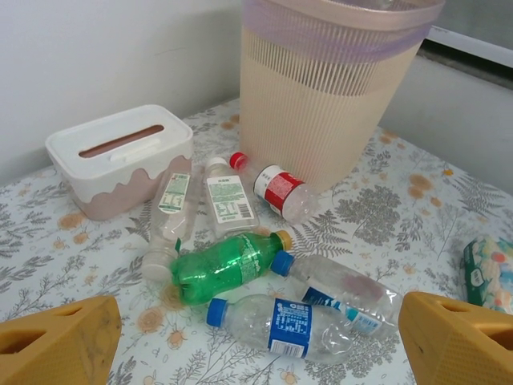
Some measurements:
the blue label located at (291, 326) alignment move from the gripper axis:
3.6 centimeters right / 19.5 centimeters down
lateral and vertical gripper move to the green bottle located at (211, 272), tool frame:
5.3 centimeters left / 16.9 centimeters down
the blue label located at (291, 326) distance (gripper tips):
26.0 centimeters
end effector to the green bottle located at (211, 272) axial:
22.1 centimeters
